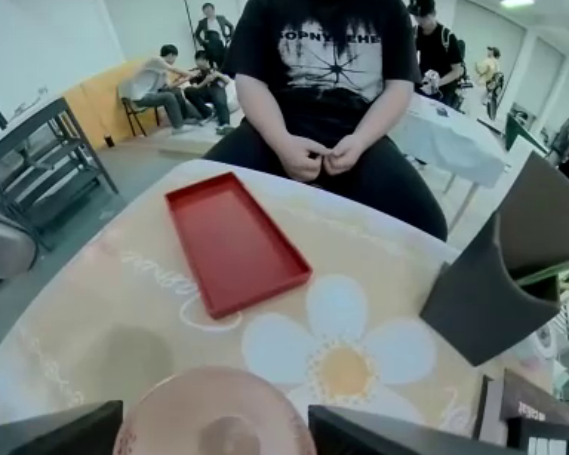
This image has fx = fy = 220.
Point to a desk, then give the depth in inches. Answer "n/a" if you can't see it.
x=107, y=316, 6 inches

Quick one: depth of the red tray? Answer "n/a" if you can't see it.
Roughly 9 inches.

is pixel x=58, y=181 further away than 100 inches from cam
No.

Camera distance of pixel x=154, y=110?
Roughly 104 inches.

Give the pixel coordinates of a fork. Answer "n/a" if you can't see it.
n/a

